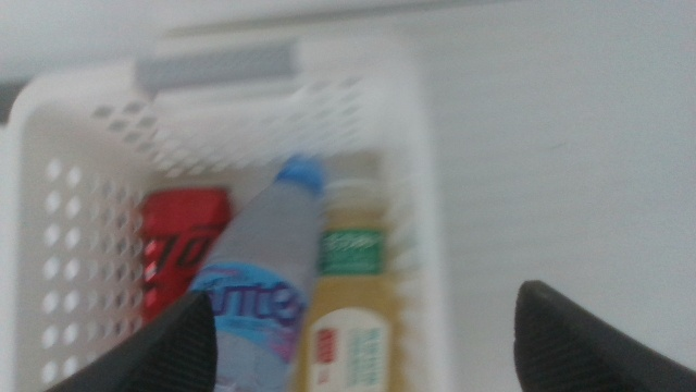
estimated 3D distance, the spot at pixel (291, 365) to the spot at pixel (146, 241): 13.5 centimeters
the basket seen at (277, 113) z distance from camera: 25.8 centimeters
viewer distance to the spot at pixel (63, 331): 23.0 centimeters
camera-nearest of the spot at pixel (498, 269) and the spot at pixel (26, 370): the spot at pixel (26, 370)
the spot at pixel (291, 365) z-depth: 24.6 centimeters
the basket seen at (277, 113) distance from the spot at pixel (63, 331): 14.5 centimeters
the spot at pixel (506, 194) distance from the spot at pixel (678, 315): 13.7 centimeters
